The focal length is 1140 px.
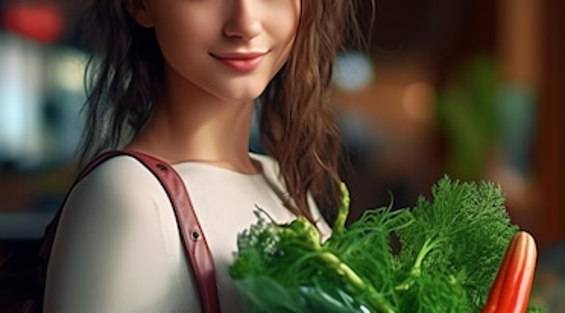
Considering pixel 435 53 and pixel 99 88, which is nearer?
pixel 99 88

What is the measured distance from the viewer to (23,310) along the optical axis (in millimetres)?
1335

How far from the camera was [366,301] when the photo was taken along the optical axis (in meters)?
1.13

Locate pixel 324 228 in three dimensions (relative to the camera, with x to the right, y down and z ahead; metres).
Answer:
(0.06, 0.10, 1.59)

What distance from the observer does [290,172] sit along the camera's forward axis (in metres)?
1.57

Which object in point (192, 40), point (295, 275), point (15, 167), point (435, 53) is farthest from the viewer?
point (435, 53)

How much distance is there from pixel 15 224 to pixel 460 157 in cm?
372

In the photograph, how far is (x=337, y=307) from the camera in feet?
3.63

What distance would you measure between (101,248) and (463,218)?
39cm

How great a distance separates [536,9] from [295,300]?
8.34 meters

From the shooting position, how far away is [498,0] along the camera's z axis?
11.3m

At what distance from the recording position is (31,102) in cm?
1872

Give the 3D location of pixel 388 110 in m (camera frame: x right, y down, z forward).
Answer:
(3.60, -1.58, 38.86)

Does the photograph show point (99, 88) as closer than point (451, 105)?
Yes

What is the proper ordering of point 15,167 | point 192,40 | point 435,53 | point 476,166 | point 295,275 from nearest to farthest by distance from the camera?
point 295,275, point 192,40, point 476,166, point 15,167, point 435,53

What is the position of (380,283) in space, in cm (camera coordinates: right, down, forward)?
(10, 13, 116)

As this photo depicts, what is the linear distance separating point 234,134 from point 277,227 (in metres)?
0.33

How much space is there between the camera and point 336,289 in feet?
3.68

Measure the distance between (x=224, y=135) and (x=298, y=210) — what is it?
0.16 m

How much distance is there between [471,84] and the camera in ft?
31.3

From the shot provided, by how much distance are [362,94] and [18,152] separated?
2192cm

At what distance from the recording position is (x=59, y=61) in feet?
63.3

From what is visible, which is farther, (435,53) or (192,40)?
(435,53)
